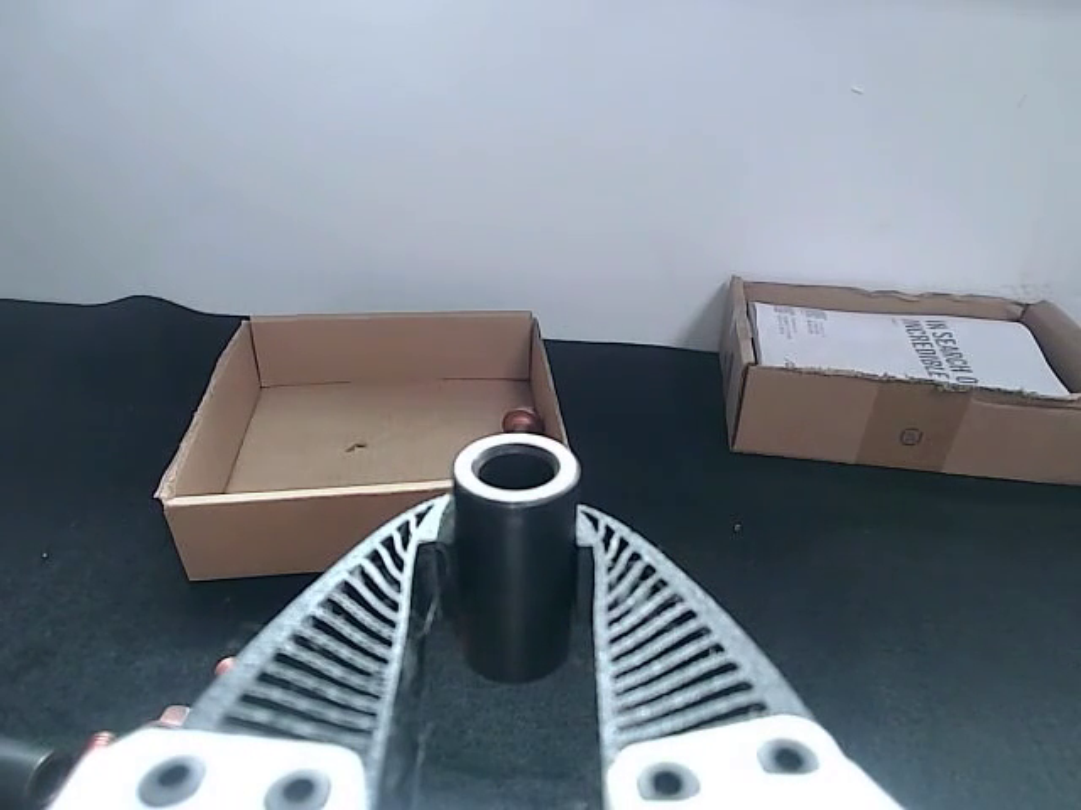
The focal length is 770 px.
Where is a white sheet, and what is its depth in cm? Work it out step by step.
Location: (912, 348)
Edges: (754, 329), (1046, 361)
Span in the image = √((1046 - 754)² + (361 - 329)²) = 294 px
Actual span ≈ 15.1 cm
Distance = focal length · actual span / span in the image = 770 · 15.1 / 294 = 39.5 cm
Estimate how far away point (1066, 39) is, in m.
0.39
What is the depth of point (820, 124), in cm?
42.1
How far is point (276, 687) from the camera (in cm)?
9.0
